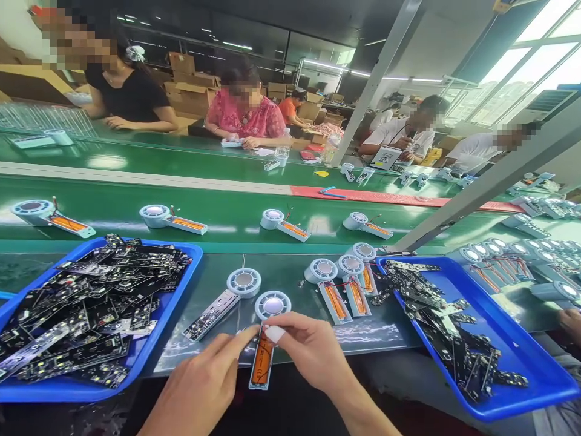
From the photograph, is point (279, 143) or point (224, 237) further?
point (279, 143)

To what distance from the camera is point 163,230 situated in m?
0.489

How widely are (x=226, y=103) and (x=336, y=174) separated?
735mm

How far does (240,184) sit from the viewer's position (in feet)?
2.252

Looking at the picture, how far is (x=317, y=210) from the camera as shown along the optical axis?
1.183 metres

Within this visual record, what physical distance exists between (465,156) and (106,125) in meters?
2.217

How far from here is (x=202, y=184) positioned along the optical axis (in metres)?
0.614

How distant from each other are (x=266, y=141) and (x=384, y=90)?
518.7 centimetres

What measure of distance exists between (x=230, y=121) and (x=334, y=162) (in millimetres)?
639

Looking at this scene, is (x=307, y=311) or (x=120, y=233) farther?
(x=120, y=233)

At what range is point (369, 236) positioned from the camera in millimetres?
643

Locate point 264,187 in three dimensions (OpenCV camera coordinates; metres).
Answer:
(-0.102, -0.157, 0.736)

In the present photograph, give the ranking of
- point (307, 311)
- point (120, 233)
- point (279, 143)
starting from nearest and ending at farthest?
point (307, 311), point (120, 233), point (279, 143)

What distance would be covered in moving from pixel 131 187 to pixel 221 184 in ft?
0.790

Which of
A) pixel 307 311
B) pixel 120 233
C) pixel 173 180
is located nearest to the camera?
pixel 307 311

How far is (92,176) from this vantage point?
48.9 cm

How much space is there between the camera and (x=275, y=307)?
0.308 m

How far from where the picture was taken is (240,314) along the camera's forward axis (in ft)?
1.134

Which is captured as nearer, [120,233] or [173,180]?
[120,233]

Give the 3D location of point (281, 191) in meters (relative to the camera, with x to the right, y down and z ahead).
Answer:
(-0.036, -0.139, 0.742)

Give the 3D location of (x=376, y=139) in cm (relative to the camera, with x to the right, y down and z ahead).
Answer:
(65.7, -79.7, 145.7)

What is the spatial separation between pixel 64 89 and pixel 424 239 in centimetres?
237.8

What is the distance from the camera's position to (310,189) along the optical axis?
748mm
